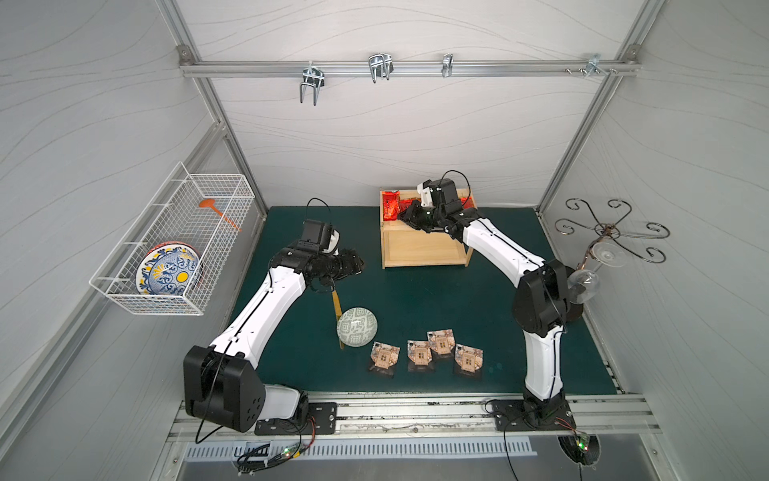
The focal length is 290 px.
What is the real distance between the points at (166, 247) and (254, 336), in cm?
33.6
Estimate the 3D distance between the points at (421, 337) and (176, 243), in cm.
66.9
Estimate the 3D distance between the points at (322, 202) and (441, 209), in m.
0.29
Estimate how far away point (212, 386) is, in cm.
39.8
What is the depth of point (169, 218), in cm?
70.0
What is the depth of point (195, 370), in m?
0.41
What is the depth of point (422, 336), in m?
0.89
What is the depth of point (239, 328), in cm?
44.6
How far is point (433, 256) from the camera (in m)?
1.06
